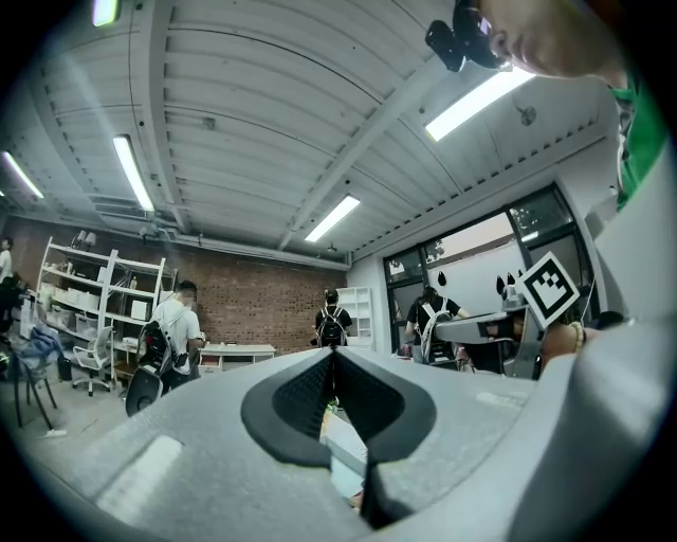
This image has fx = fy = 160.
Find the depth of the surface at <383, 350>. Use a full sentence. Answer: The surface at <383, 350> sits 10.6 ft from the camera.
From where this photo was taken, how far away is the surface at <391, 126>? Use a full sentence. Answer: In this image, the depth of the surface at <391, 126> is roughly 4.1 ft.
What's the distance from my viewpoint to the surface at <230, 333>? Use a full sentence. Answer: The estimated depth of the surface at <230, 333> from the camera is 8.7 ft.
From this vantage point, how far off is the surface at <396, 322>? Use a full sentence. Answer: In this image, the depth of the surface at <396, 322> is roughly 11.1 ft.
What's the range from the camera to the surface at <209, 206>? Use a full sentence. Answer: The depth at the surface at <209, 206> is 7.0 ft.
